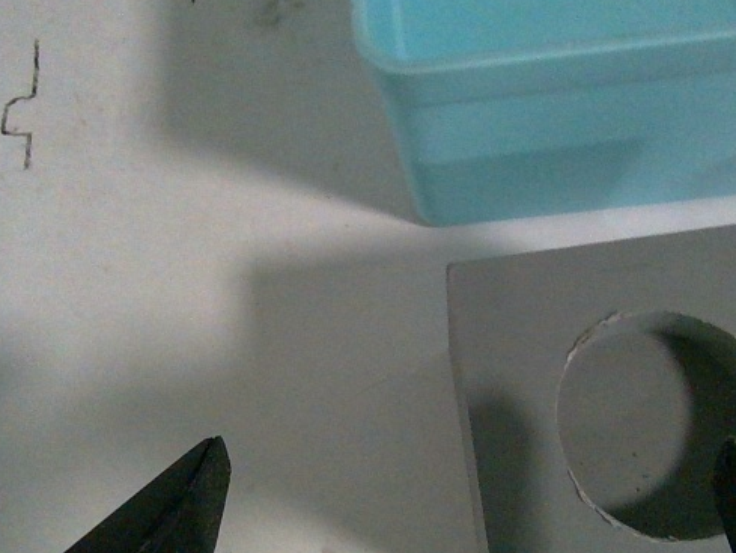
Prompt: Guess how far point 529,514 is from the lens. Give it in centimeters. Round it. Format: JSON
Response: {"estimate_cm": 12}

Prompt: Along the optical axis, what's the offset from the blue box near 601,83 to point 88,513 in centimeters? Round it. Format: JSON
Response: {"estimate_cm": 7}

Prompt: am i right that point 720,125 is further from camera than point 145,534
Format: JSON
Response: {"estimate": true}

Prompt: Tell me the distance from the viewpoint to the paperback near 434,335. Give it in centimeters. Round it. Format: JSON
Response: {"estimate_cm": null}

